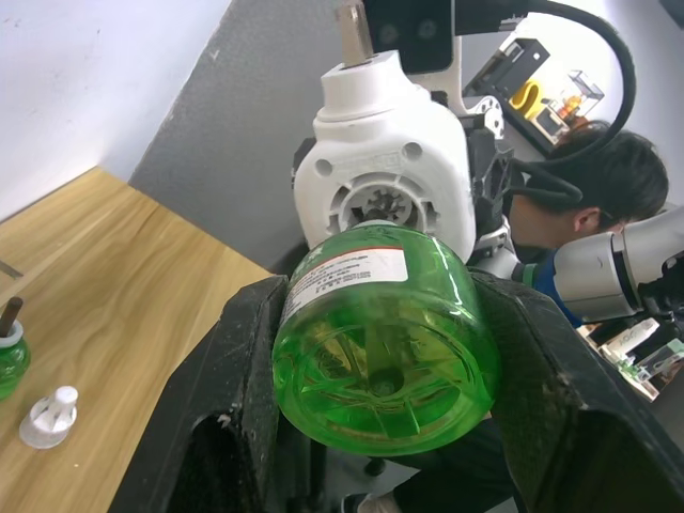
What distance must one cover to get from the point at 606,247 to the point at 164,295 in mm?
401

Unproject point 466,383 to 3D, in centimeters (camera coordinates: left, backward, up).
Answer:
(-2.4, -7.7, -2.4)

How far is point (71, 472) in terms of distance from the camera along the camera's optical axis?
0.275 m

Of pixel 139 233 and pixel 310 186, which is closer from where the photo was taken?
pixel 310 186

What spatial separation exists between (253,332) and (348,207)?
0.063m

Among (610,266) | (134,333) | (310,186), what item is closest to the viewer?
(310,186)

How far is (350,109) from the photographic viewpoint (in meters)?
0.116

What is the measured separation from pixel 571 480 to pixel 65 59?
0.390m

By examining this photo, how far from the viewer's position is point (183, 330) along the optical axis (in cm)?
42.8

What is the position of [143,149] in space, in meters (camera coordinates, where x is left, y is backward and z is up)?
(0.321, -0.705, 0.167)

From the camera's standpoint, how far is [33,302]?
34.4 cm

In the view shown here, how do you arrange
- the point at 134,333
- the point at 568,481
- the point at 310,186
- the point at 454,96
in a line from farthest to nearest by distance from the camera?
the point at 134,333, the point at 454,96, the point at 310,186, the point at 568,481

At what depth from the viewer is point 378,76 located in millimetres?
114

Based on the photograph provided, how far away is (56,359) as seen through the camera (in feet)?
1.060

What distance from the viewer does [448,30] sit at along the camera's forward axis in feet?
0.504

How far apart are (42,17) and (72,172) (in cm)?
23.8

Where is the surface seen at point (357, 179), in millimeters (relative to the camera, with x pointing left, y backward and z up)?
(-6, -122, 20)

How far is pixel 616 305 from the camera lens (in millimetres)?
265

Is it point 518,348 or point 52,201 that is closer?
point 518,348

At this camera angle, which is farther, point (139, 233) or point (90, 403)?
point (139, 233)

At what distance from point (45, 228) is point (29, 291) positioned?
9.0 centimetres

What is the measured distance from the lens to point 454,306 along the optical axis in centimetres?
7.2

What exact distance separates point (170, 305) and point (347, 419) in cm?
39.9
